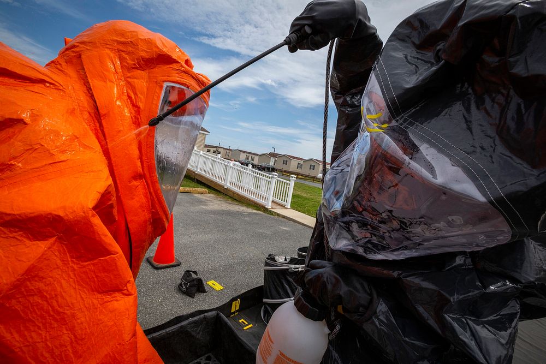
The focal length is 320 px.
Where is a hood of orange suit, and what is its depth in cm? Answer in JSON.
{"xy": [126, 114], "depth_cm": 72.9}
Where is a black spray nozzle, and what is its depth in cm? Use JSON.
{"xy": [287, 41], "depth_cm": 72.9}
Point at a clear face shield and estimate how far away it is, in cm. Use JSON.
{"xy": [403, 195], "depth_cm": 54.0}
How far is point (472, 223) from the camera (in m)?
0.496
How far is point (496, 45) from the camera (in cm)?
46.1
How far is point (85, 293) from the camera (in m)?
0.596
